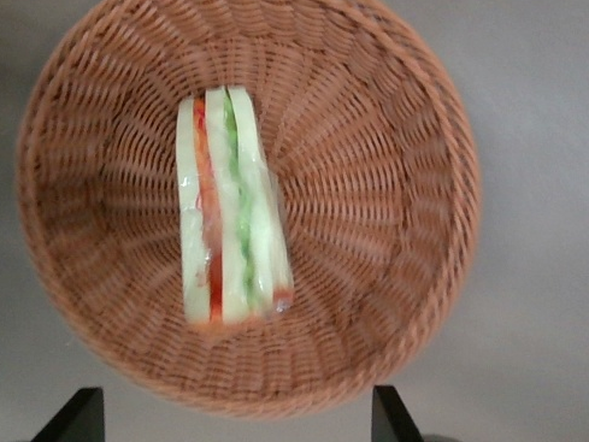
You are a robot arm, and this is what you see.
(1) Kindly provide the distance between the sandwich located at (231, 214) and the basket located at (396, 153). Answer in inches. No need to be exact. Answer in a sentence.
Solution: The distance is about 5 inches.
(2) Kindly provide the distance between the surface at (428, 408) and the surface at (316, 393). Answer in inches. No need to be exact. Answer in a sentence.
Solution: The distance is about 5 inches.
(3) Kindly provide the distance between the surface at (293, 35) and the surface at (400, 113). Answer in inches. No need to be exact. Answer in a sentence.
Solution: The distance is about 3 inches.
(4) Kindly provide the distance between the surface at (500, 212) and the surface at (454, 134). Answer in inches. No need to be exact. Answer in a sentence.
Solution: The distance is about 3 inches.
